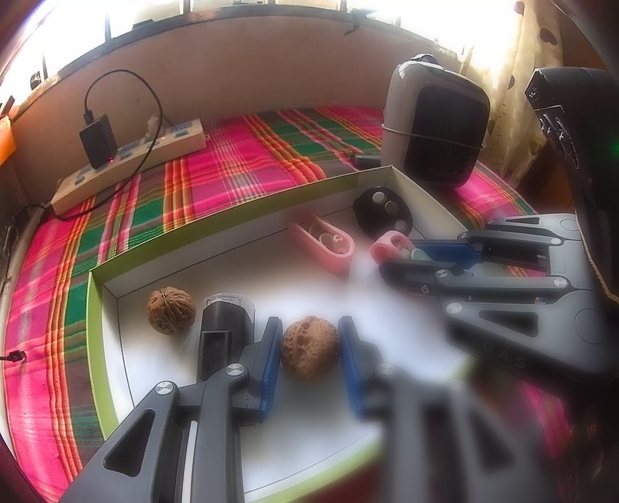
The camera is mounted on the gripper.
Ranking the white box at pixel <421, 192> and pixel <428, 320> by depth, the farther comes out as the white box at pixel <421, 192>.
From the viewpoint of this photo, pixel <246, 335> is 10.8 centimeters away.
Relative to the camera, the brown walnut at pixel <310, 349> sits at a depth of 9.6 centimeters.
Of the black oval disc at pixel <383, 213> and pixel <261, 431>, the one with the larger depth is the black oval disc at pixel <383, 213>.
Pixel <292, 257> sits 16.0 centimeters from the camera.
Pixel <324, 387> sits 11.1 centimeters from the camera.
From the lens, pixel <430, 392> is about 6.6 centimeters away.
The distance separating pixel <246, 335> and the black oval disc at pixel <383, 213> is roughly 12.3 centimeters.
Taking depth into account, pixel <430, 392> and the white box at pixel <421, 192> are 14.8 centimeters apart.
